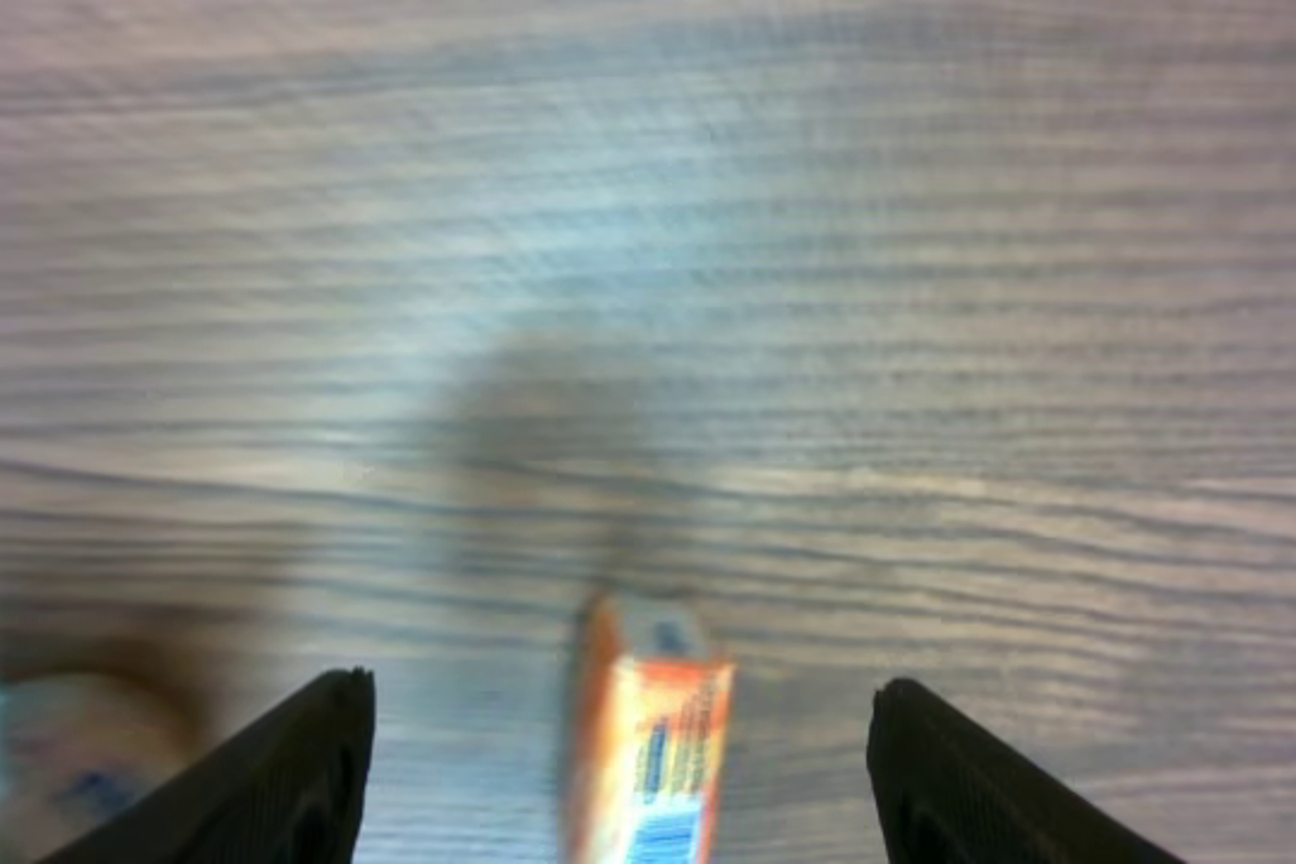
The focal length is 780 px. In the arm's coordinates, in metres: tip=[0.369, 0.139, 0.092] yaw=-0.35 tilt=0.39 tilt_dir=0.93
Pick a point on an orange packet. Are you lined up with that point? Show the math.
Orange packet: at (658, 673)
Where the gripper would land: (581, 543)
Gap right in the picture ≈ 0.012 m
Gap up in the picture ≈ -0.014 m
Picture right, in the arm's axes = (cos(yaw), sin(yaw)) = (cos(-0.35), sin(-0.35)) = (0.939, -0.343)
Picture up, in the arm's axes = (-sin(yaw), cos(yaw)) = (0.343, 0.939)
Move = gap right × picture right + gap up × picture up = 0.012 × (0.939, -0.343) + (-0.014) × (0.343, 0.939) = (0.006, -0.017) m
Target = tip + move = (0.369, 0.139) + (0.006, -0.017) = (0.375, 0.122) m
Length of the move = √(0.006² + (-0.017)²) = 0.018 m
Lined up (within 0.02 m)? 0.018 < 0.02, so yes
